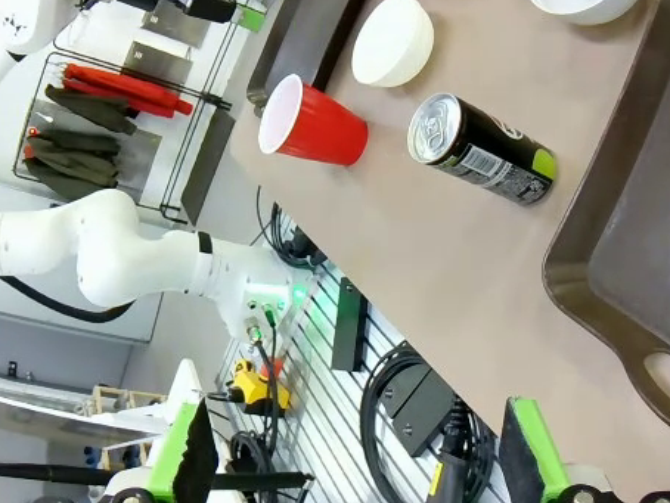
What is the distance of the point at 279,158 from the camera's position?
0.842 meters

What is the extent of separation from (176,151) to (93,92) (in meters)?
0.721

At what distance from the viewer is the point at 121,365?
4.024 meters

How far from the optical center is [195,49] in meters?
3.322

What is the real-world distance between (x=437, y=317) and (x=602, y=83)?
247 millimetres

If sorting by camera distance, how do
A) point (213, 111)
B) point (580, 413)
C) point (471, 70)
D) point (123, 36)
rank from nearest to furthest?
1. point (580, 413)
2. point (471, 70)
3. point (123, 36)
4. point (213, 111)

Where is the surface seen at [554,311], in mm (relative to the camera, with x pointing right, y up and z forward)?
(161, -44, 369)

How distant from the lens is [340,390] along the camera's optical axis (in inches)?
32.15

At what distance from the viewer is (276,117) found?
602mm

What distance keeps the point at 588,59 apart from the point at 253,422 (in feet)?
2.730

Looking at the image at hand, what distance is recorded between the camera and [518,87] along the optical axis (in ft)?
1.451

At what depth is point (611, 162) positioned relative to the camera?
33.4 cm

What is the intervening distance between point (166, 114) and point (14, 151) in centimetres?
122.6

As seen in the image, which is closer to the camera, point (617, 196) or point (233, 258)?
point (617, 196)

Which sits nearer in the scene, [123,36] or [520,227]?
[520,227]

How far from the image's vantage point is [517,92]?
17.43 inches

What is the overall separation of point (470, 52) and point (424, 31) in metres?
0.065

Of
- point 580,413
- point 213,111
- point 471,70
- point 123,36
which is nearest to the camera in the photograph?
point 580,413

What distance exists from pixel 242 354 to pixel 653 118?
2.925 ft

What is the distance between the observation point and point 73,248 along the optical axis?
2.662ft

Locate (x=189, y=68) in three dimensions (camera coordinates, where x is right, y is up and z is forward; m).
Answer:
(-0.980, 1.229, 3.377)

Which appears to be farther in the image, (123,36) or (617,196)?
(123,36)

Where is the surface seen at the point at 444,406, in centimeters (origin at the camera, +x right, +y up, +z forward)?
(13.2, -18.6, 61.7)
